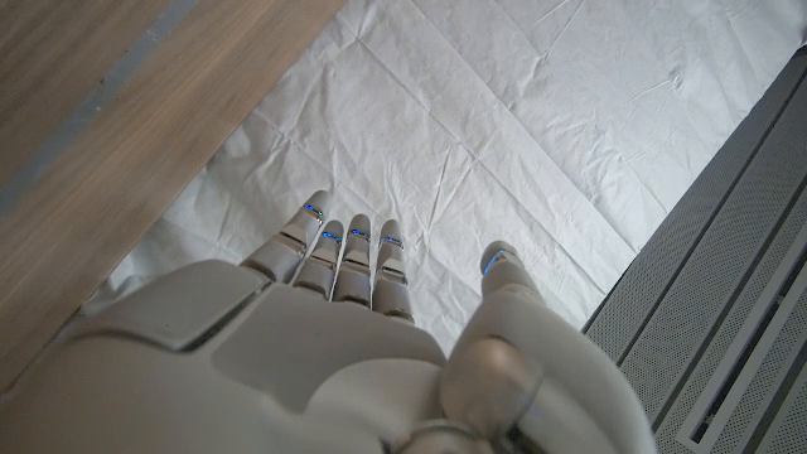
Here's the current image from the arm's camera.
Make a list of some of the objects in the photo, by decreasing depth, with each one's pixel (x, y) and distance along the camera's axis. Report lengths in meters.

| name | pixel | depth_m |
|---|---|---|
| gray perforated metal panel | [615, 324] | 1.262 |
| white cloth sheet | [565, 133] | 0.596 |
| brown wooden board | [91, 207] | 0.270 |

